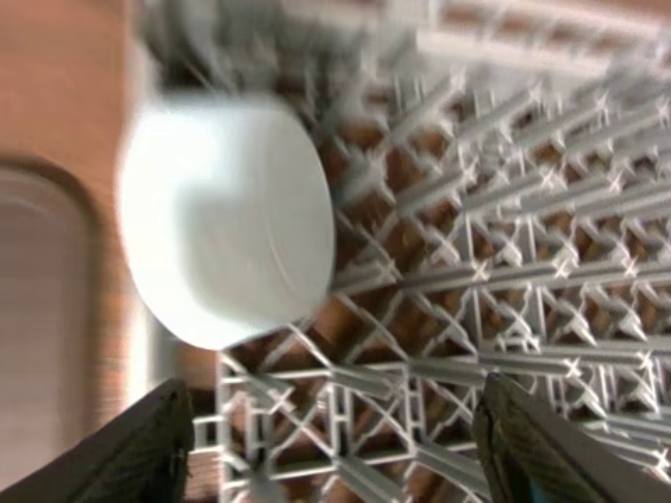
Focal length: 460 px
[request] Estimate the camera's range to pixel (401, 91).
[reply] about 315 millimeters
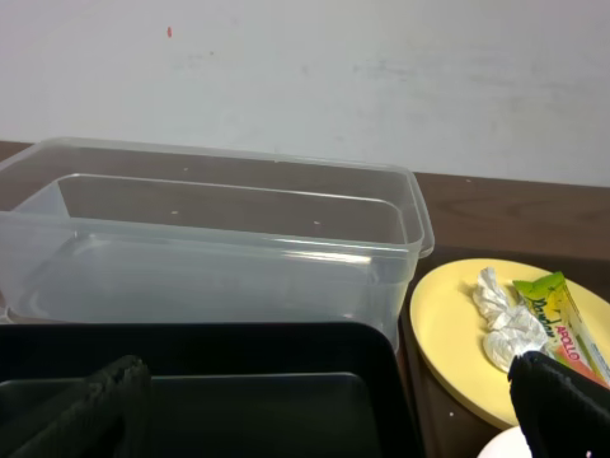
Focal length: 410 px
[request] Estimate the camera's range to pixel (553, 388).
[reply] about 74 millimeters
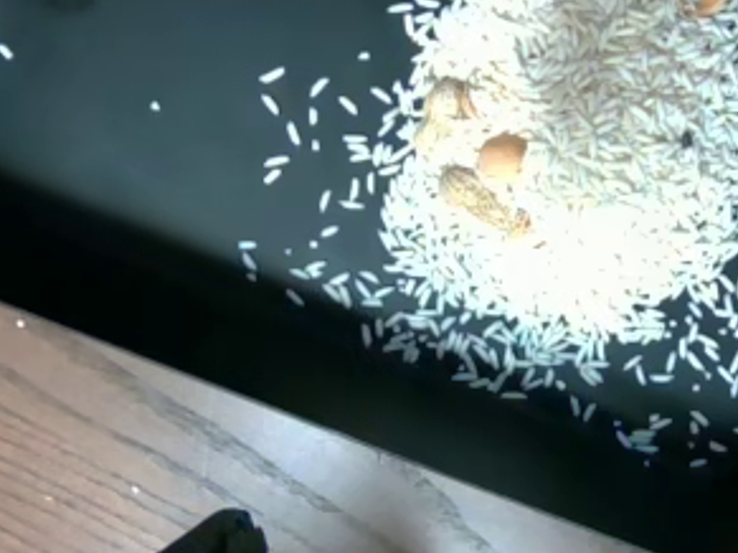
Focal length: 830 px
[request] Estimate the camera's range to pixel (173, 234).
[reply] about 247 millimeters
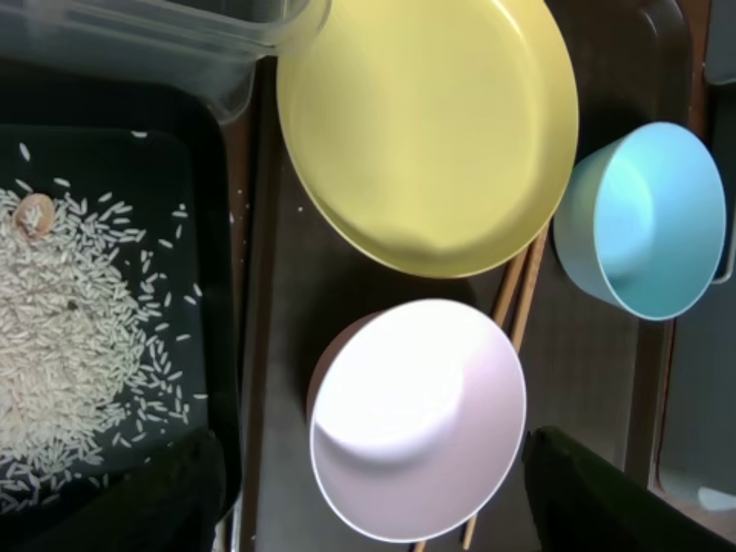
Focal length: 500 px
[request] Estimate the camera's range to pixel (506, 422).
[reply] about 267 millimeters
